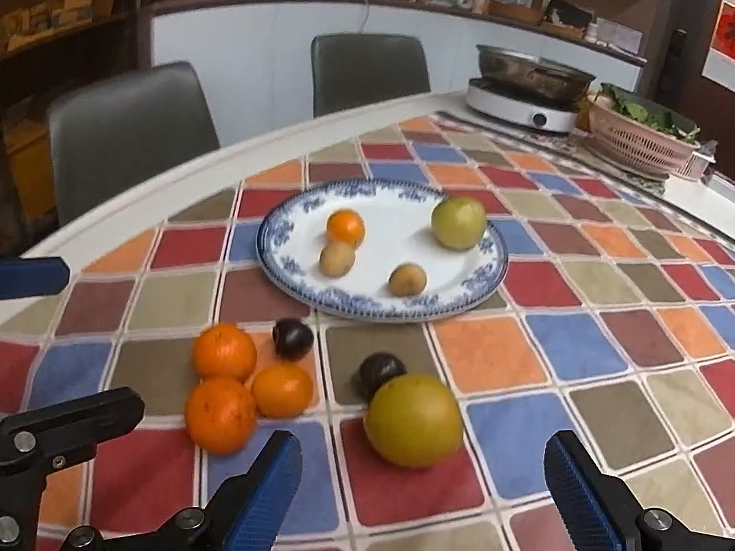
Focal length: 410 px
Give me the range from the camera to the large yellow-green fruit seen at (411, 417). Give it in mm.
The camera is 187 millimeters from the large yellow-green fruit seen at (411, 417).

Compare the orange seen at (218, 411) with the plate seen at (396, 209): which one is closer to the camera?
The closer one is the orange.

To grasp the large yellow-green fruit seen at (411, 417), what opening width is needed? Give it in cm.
Somewhere near 4.6 centimeters.

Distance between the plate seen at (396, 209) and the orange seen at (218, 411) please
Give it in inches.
About 11.1 inches.

